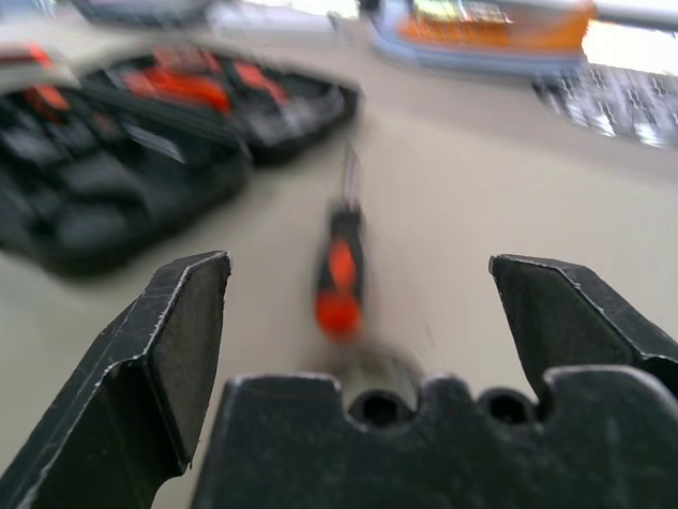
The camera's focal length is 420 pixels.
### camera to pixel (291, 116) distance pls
330 mm

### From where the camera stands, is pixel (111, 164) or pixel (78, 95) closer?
pixel (111, 164)

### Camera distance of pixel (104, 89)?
349 mm

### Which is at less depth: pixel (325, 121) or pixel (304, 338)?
pixel (304, 338)

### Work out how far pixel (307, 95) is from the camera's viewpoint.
362 mm

